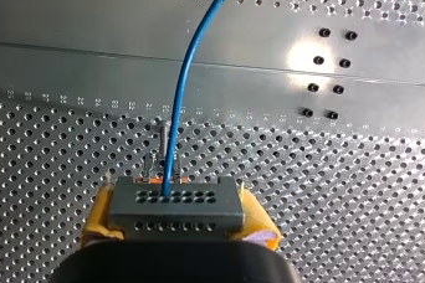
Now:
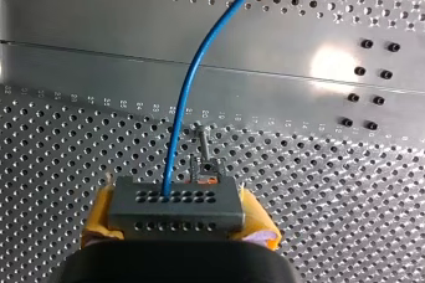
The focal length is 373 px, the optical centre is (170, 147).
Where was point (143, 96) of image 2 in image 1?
[101, 92]
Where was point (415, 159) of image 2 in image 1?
[377, 147]
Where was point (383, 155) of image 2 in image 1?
[345, 144]
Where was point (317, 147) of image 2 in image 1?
[279, 138]
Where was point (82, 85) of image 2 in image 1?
[36, 82]
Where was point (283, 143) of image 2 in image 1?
[246, 135]
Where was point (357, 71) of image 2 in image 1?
[316, 60]
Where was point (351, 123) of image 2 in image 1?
[311, 113]
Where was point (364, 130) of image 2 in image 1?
[325, 120]
